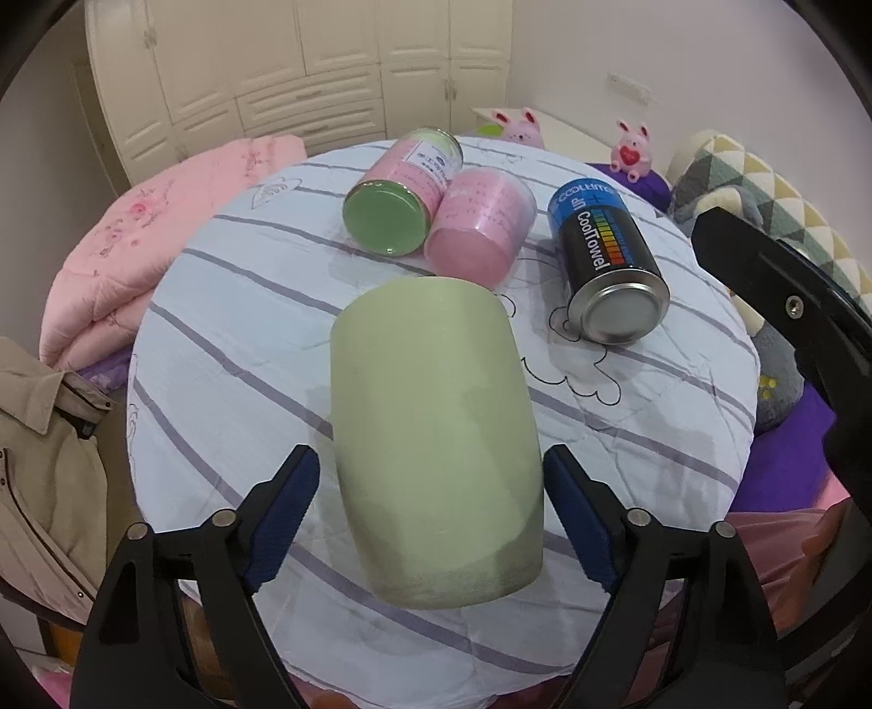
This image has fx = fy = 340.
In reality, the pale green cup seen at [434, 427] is 0.067 meters wide.
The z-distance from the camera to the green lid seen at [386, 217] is 0.219 meters.
